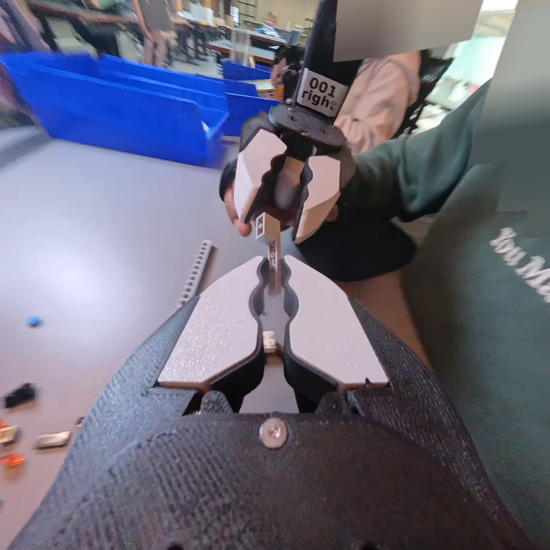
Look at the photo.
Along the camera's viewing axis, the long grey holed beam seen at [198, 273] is 24.9 centimeters out.
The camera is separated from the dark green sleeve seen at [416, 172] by 32.7 centimeters.
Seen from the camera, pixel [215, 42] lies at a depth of 218.6 centimeters.
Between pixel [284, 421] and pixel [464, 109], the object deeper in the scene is pixel [464, 109].
